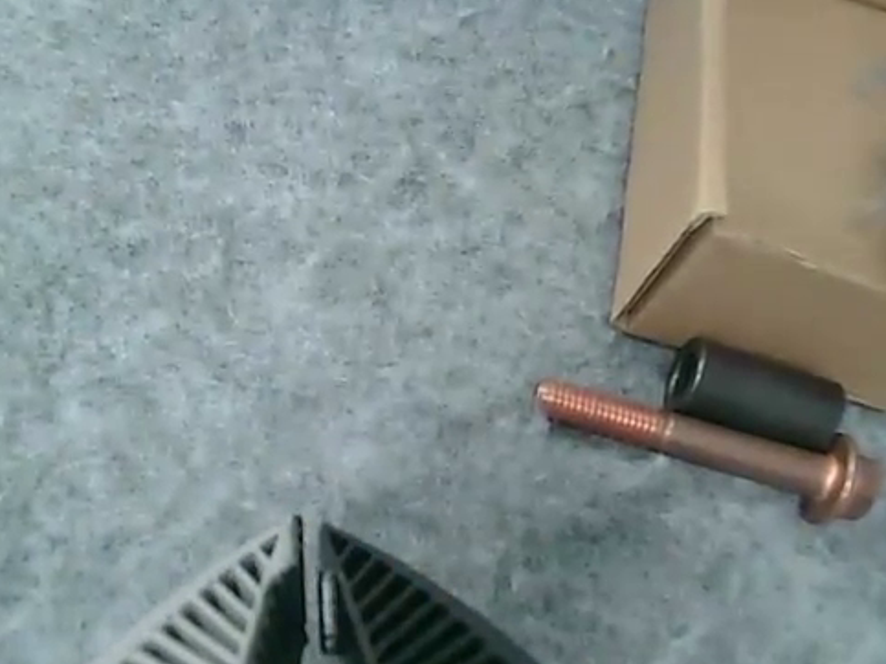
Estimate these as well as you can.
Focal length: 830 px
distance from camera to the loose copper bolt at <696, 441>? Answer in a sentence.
The loose copper bolt at <696, 441> has a depth from the camera of 19.0 cm.
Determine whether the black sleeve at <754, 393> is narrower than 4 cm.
yes
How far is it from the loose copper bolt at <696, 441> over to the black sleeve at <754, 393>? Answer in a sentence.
The actual distance between the loose copper bolt at <696, 441> and the black sleeve at <754, 393> is close to 1.7 cm.
